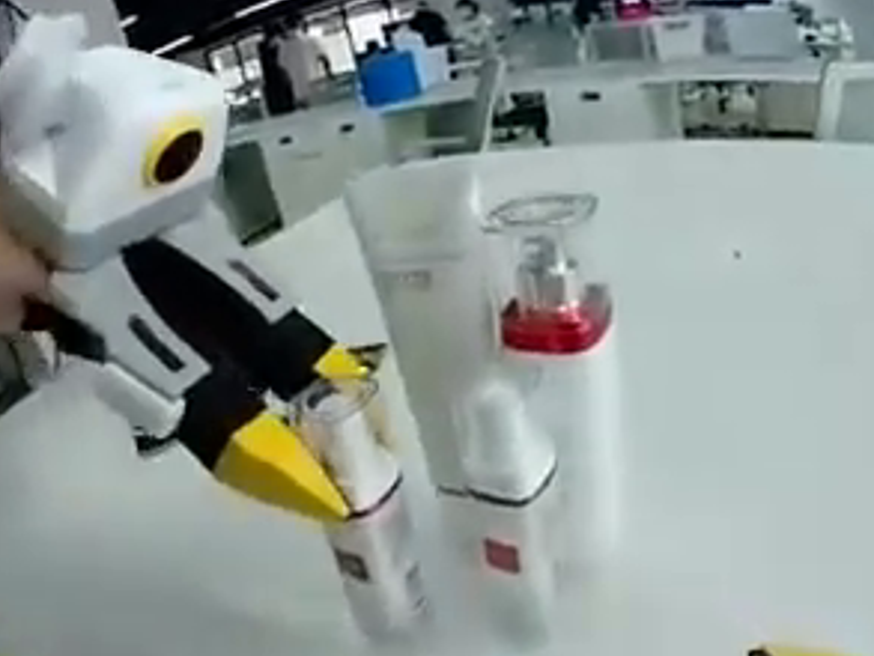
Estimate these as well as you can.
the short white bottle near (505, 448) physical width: 3.4 centimetres
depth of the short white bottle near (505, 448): 21.0 centimetres
